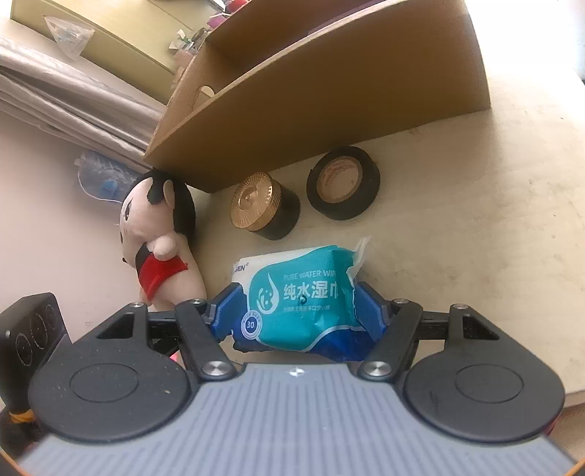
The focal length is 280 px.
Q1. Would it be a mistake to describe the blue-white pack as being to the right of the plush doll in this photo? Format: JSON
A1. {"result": "no"}

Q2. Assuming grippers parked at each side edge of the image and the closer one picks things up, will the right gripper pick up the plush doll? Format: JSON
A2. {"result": "no"}

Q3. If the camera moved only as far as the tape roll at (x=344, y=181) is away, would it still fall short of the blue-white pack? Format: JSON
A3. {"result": "no"}

